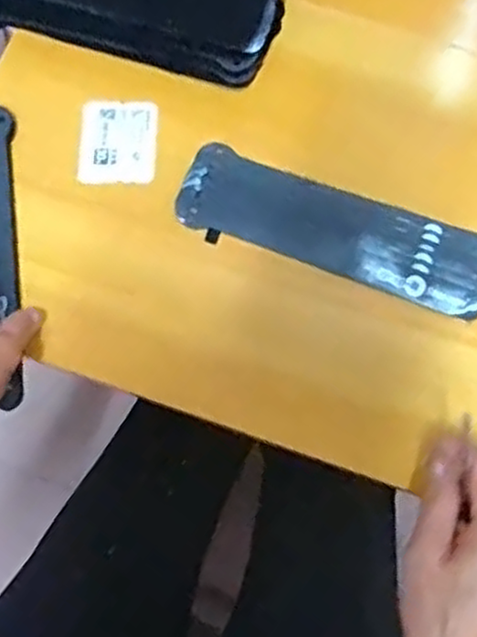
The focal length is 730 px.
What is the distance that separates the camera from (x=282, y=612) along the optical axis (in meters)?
0.54

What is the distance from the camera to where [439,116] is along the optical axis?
48.8 centimetres

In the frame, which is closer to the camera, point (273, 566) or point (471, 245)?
point (471, 245)

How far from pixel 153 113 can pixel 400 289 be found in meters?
0.20

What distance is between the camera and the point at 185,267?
46.1cm

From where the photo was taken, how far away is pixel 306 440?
43.5cm

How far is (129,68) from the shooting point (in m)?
0.50

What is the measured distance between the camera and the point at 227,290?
45.4cm

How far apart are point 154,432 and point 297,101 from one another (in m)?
0.26

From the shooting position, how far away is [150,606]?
54.5 cm

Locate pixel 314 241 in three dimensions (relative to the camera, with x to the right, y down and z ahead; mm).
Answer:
(48, -49, 461)

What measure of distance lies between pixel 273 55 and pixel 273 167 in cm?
8.5

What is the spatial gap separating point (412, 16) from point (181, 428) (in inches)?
13.25

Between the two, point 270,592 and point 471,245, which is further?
point 270,592

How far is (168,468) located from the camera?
55.4cm

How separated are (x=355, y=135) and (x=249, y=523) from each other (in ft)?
0.98

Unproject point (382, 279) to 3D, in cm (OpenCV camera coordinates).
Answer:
(8.9, -2.4, 45.0)

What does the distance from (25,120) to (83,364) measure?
17.1 centimetres

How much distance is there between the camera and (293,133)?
1.600ft

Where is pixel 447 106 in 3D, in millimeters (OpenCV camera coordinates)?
(141, -142, 489)

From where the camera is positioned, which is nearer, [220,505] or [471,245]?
[471,245]
